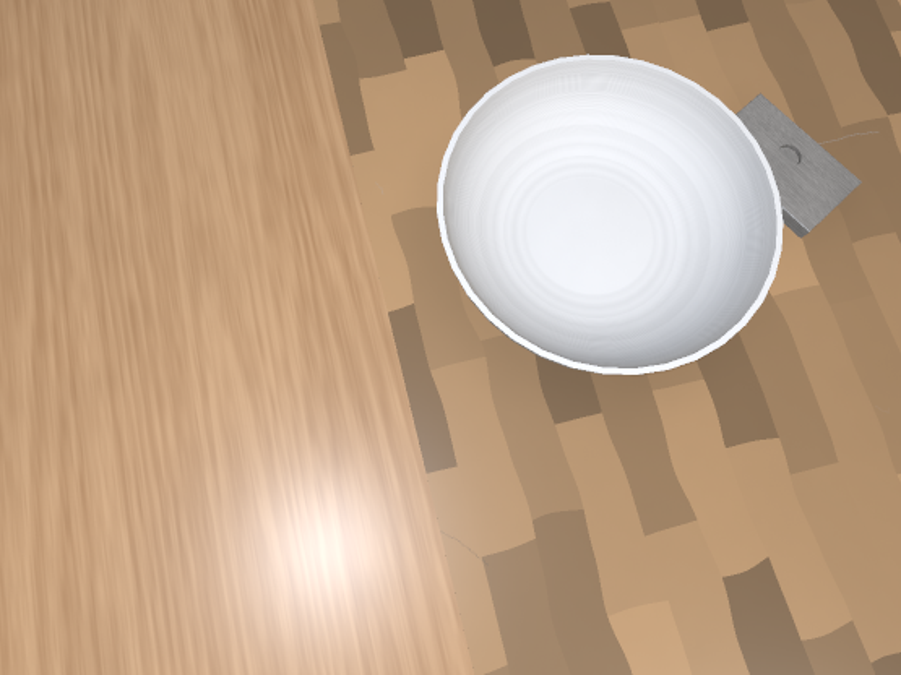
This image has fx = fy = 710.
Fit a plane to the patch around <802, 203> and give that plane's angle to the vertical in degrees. 90 degrees.
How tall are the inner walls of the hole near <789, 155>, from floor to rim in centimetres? 0.3 cm.
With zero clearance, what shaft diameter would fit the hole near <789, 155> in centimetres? 1.4 cm.
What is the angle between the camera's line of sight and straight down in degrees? 13 degrees.
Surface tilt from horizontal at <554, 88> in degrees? 62 degrees.
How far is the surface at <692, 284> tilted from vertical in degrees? 56 degrees.
